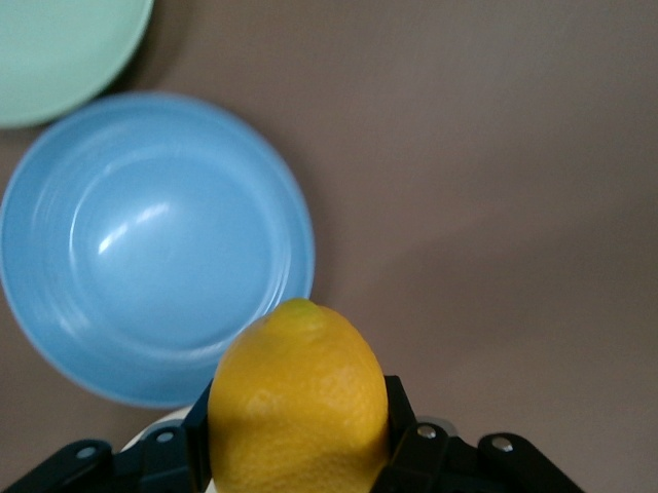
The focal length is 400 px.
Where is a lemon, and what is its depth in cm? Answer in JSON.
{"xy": [298, 406], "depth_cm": 10.6}
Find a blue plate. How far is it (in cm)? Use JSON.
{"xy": [156, 231], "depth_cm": 26.3}
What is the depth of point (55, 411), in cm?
28.8
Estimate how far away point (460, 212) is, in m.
0.270
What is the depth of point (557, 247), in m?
0.274
